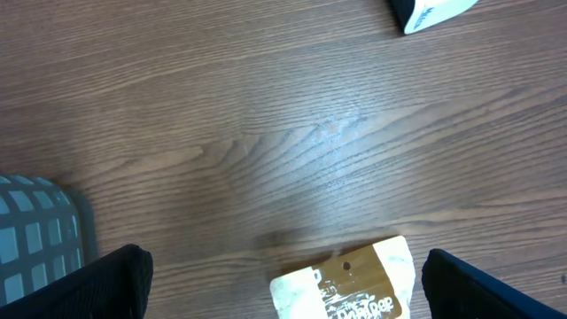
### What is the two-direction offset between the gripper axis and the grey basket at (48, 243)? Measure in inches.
Left 7.6 inches, down 3.6 inches.

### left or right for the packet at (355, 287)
Right.

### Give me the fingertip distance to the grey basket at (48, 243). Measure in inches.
9.4 inches.

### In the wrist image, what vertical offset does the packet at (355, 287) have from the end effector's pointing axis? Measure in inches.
Down 6.1 inches.

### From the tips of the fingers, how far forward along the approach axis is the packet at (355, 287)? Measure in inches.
4.7 inches.

